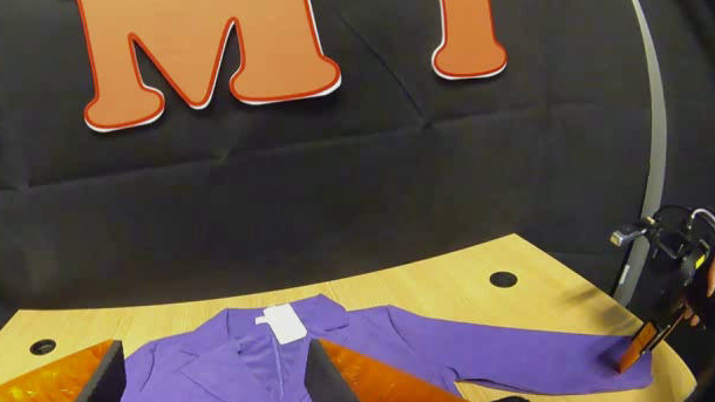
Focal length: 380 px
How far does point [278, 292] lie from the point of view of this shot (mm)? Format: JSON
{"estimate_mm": 687}
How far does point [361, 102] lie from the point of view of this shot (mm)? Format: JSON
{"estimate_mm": 551}
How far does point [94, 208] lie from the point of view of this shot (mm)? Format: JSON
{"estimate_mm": 492}
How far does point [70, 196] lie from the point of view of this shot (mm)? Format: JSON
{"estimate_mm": 467}
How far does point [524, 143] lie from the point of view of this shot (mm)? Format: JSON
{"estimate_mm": 679}
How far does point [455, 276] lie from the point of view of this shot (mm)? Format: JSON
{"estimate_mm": 689}
